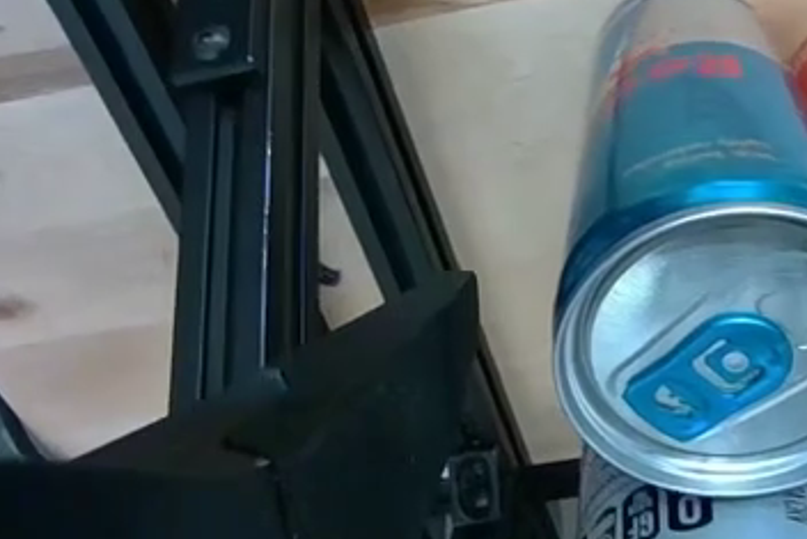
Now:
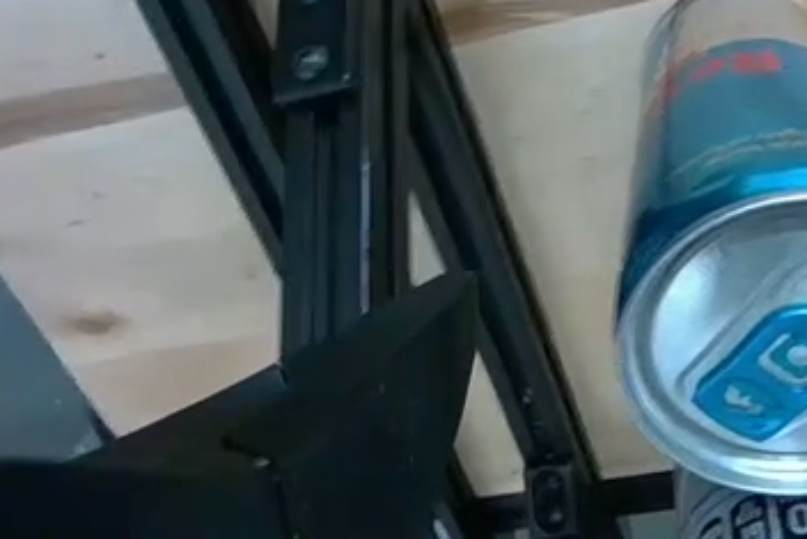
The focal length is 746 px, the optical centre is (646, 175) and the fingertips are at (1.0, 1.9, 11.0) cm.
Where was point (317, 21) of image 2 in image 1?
[220, 0]
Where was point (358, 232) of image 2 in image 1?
[260, 216]
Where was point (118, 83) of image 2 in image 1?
[19, 57]
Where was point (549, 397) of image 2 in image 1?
[473, 384]
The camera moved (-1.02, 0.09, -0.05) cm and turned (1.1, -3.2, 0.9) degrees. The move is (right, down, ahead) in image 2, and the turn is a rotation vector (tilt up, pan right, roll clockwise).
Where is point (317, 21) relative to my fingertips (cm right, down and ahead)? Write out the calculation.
Match in image 1: (220, 0)
Lens distortion: small
Without the rotation = (220, 0) rotated by (-1.1, 3.2, -0.9) degrees = (273, 26)
Shift in x = 273 - 317 = -44 px
Pixels from centre = 273 - 646 = -373 px
Depth = (focal length * move right - pixels from centre * move ahead) / shift = (746 * (-1.02) - (-373) * (-0.05)) / (-44) = (-760.92 - 18.65) / (-44) = -779.57 / (-44) = 17.7 cm
Right of the camera = (x - centre x) * depth / focal length = (317 - 646) * 17.7 / 746 = -7.8 cm
Down from the camera = (y - centre y) * depth / focal length = (21 - 175) * 17.7 / 746 = -3.7 cm
From the fingertips = (right, down, depth) - fingertips = (-7.8, -3.7, 17.7) - (1.0, 1.9, 11.0) = (-8.8, -5.6, 6.7) cm
Between the fingers? no
